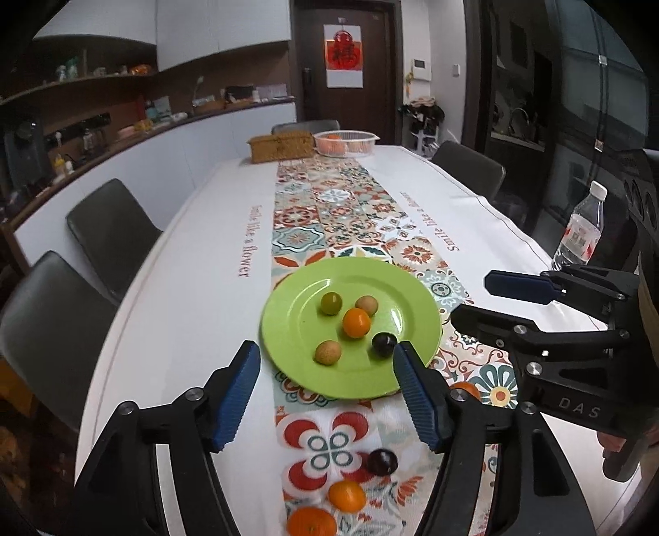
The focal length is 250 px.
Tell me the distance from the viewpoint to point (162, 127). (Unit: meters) Around 1.277 m.
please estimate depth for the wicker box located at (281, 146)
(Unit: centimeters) Around 88.3 cm.
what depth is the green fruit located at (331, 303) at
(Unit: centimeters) About 31.3 cm.
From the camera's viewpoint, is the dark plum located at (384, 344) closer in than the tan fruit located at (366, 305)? Yes.
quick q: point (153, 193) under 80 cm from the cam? No.
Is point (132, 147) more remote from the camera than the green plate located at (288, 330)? Yes.
